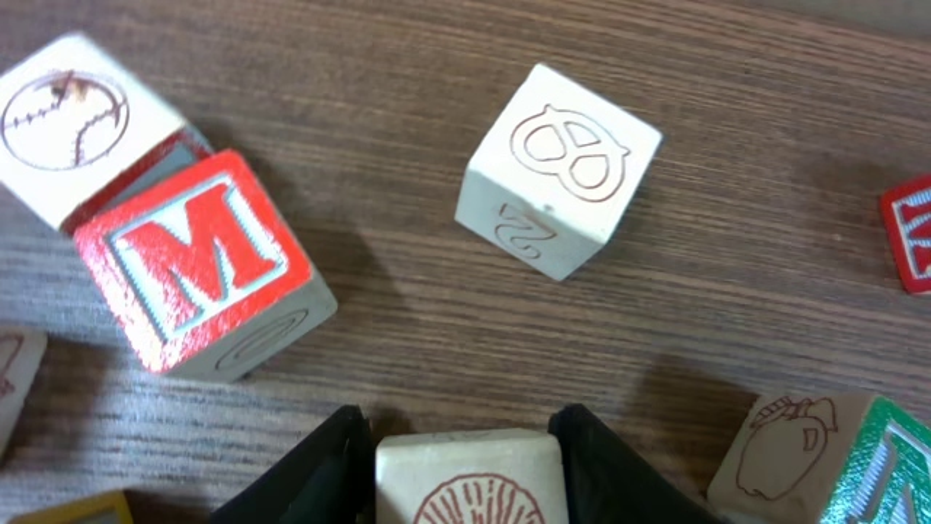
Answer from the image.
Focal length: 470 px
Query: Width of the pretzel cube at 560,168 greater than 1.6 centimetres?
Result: Yes
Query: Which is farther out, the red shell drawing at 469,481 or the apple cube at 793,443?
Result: The apple cube
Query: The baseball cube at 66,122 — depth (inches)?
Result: 3.4 inches
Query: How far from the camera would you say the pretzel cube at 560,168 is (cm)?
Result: 9.3 centimetres
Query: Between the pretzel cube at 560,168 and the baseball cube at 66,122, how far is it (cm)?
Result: 9.3 centimetres
